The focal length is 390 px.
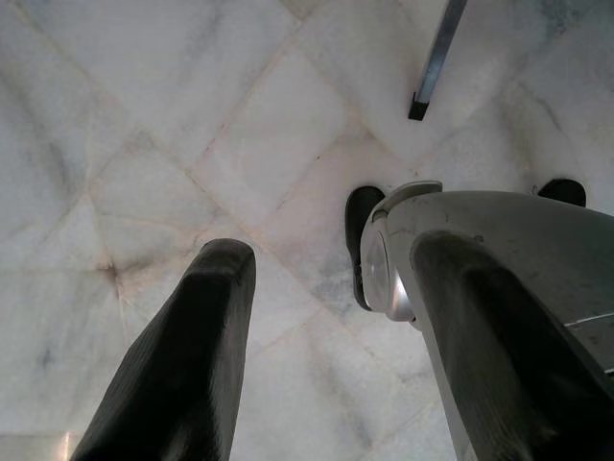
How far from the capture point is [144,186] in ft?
2.031

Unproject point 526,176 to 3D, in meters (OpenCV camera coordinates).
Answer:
(0.322, -0.080, 0.582)

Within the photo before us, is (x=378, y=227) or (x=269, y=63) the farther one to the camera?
(x=269, y=63)

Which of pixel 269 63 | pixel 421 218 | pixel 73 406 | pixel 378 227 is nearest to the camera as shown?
pixel 421 218

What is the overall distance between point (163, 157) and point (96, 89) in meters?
0.146

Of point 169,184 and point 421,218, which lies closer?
point 421,218

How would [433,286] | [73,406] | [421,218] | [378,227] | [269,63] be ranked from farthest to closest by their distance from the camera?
[73,406]
[269,63]
[378,227]
[421,218]
[433,286]

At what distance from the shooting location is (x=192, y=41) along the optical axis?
0.577m

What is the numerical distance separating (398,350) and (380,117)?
0.372 meters

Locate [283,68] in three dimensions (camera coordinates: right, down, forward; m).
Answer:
(-0.043, -0.240, 0.576)

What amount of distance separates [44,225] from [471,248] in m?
0.739

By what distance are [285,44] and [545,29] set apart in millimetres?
372

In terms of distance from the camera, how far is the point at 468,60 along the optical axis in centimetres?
55.8

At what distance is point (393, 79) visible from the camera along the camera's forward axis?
1.863ft

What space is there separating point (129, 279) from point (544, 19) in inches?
29.45

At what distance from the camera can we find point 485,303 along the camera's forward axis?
6.8 cm

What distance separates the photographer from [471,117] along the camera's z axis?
572mm

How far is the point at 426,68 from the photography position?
54.1 centimetres

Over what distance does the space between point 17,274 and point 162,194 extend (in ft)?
0.995

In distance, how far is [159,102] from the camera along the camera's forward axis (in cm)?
59.5

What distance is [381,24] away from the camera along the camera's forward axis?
21.91 inches

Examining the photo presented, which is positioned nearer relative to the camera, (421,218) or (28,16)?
(421,218)

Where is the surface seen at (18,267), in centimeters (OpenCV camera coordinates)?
(-50.6, 6.5, 66.0)
